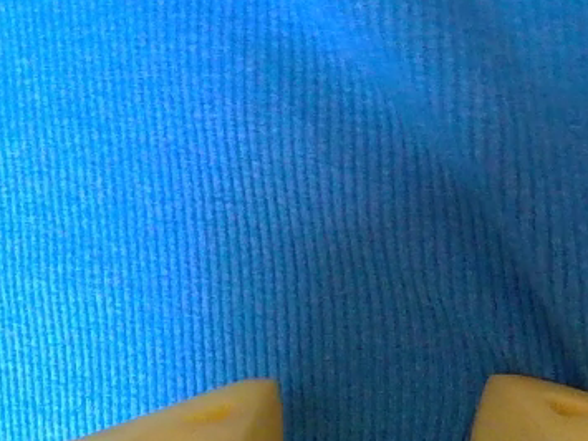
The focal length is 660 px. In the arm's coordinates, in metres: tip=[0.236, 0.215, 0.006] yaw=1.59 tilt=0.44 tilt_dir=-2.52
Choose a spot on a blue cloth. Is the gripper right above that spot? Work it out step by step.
Blue cloth: pixel (385, 88)
Where the gripper would land: (390, 412)
Error right in the image ~ 0.001 m
Error up in the image ~ 0.046 m
Image right, in the arm's axes = (cos(yaw), sin(yaw)) = (cos(1.59), sin(1.59)) = (-0.019, 1.000)
Image up, in the arm's axes = (-sin(yaw), cos(yaw)) = (-1.000, -0.019)
Move = error right * image right + error up * image up = 0.001 * (-0.019, 1.000) + 0.046 * (-1.000, -0.019) = (-0.046, 0.000) m
Goal = tip + move = (0.236, 0.215) + (-0.046, 0.000) = (0.190, 0.215) m
Length of the move = sqrt((-0.046)**2 + 0.000**2) = 0.046 m
Lined up (within 0.02 m)? 0.046 >= 0.02, so no
